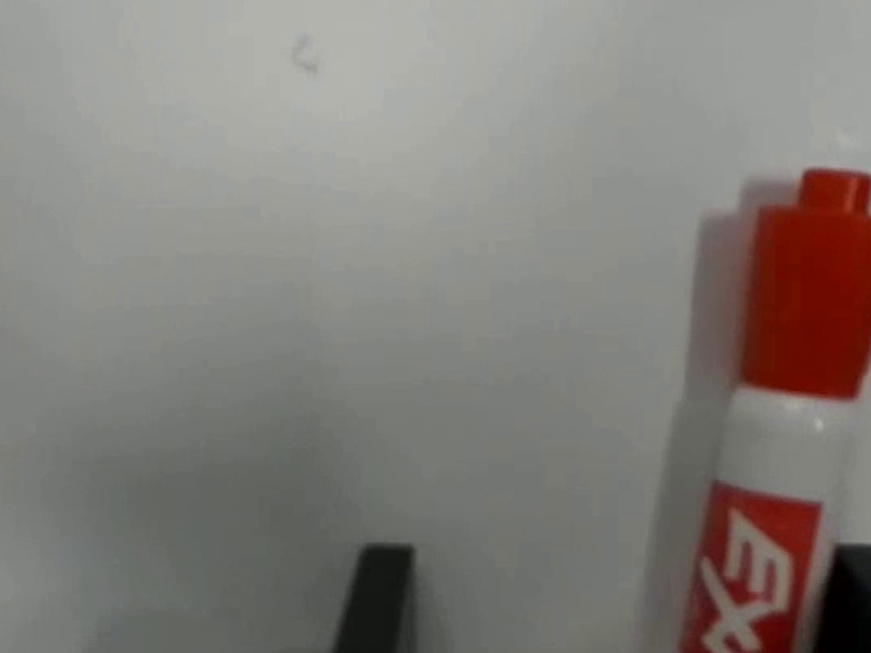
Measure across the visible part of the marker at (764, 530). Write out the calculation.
Physical size ≈ 1.7 cm
Endpoints: (705, 518), (831, 544)
Apparent size = √((831 - 705)² + (544 - 518)²) = 129 px
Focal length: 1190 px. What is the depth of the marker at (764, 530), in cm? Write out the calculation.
Distance = focal length × physical size / apparent size = 1190 × 1.7 / 129 = 15.7 cm
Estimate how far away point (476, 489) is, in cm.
16.5
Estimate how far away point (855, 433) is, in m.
0.160
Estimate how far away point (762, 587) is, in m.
0.160
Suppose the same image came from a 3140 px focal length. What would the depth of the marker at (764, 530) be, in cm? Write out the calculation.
Distance = focal length × physical size / apparent size = 3140 × 1.7 / 129 = 41.4 cm
